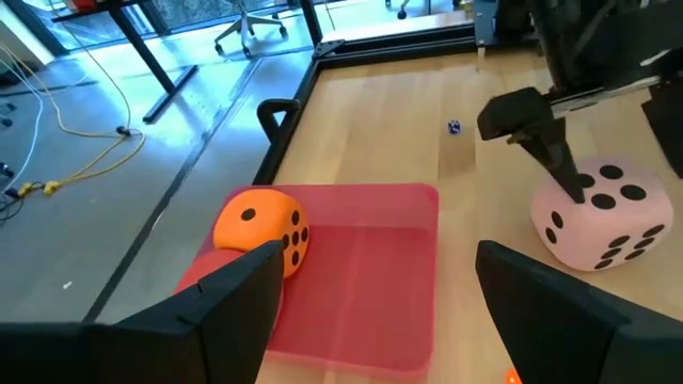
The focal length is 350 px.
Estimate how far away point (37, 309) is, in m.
1.675
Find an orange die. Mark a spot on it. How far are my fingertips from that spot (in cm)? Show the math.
Where the fingertips would meet: pixel (376, 256), depth ≈ 11.0 cm
Orange die: pixel (261, 217), depth ≈ 36.5 cm
Ahead = object depth - fingertip depth = 36.5 - 11.0 = 25.5 cm
Right of the fingertips ≈ -9.8 cm
Down from the fingertips ≈ 0.3 cm
Distance = sqrt(ahead^2 + right^2 + down^2) = sqrt(25.5^2 + (-9.8)^2 + 0.3^2) = 27.3 cm
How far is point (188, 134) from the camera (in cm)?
246.2
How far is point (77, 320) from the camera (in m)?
1.575
